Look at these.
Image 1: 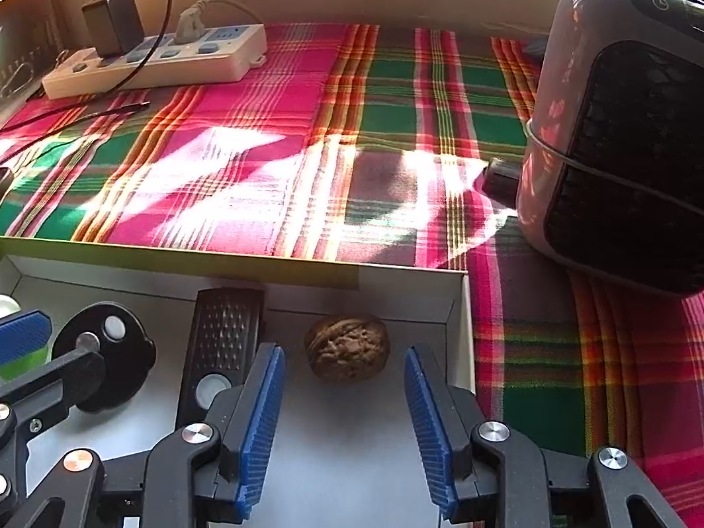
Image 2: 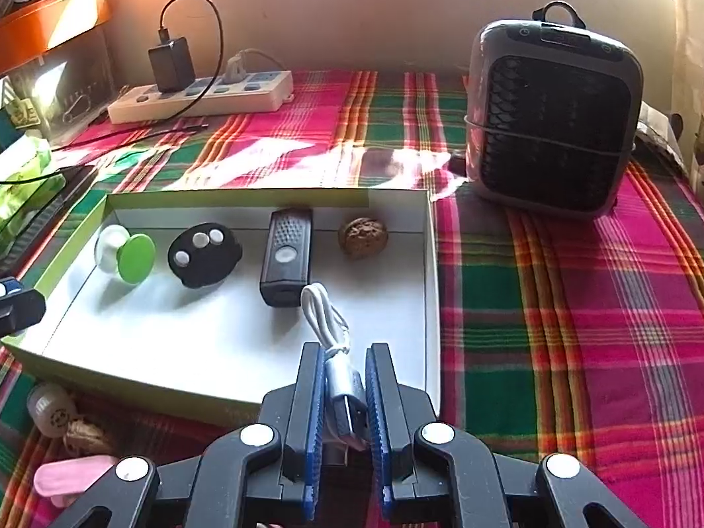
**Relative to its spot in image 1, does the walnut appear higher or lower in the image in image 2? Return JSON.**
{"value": "higher"}

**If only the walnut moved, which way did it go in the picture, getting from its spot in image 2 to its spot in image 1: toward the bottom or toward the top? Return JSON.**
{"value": "toward the bottom"}

